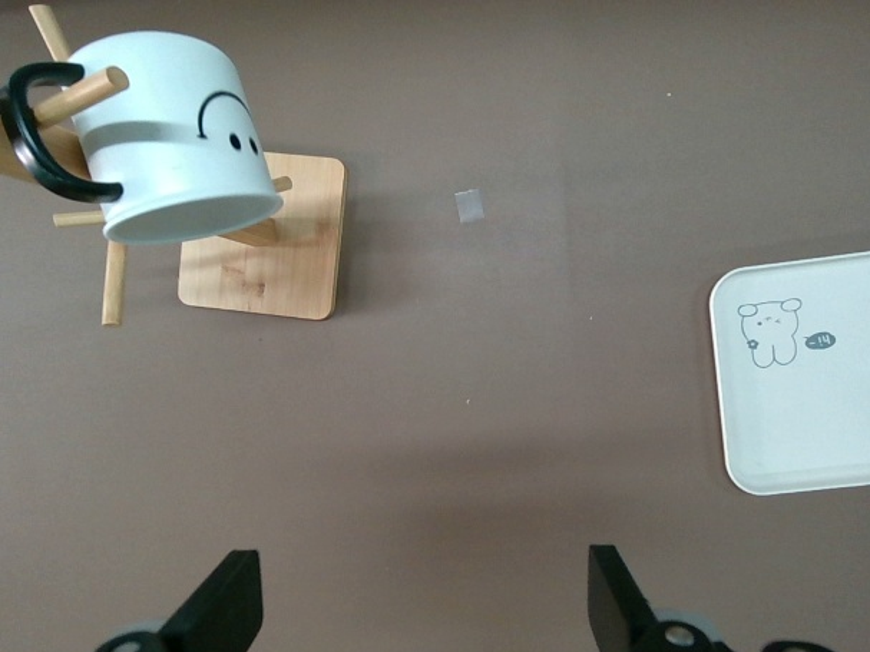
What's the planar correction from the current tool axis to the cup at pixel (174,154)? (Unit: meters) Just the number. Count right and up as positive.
-0.125, 0.145
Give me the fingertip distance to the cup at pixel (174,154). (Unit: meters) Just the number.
0.218
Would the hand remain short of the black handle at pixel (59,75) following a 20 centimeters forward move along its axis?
no
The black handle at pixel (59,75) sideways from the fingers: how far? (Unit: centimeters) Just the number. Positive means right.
-16.5
